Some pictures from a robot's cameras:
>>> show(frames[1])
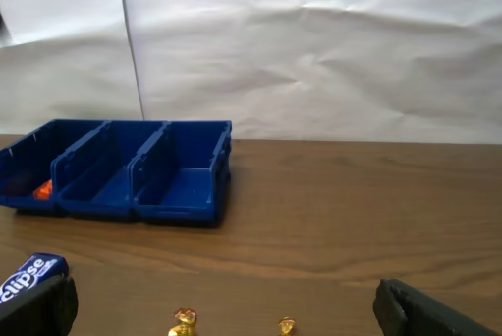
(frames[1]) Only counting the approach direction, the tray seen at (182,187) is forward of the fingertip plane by 33 cm.
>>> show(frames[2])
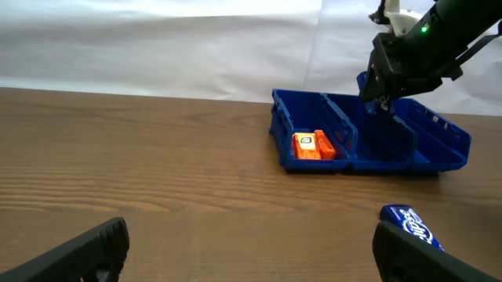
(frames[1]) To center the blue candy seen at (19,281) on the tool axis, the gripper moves 20 cm left and 15 cm down.
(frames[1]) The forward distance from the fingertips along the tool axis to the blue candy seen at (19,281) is 14 cm.
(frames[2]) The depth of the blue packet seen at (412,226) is 30 cm.
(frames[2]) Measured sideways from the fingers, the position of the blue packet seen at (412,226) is 19 cm right.
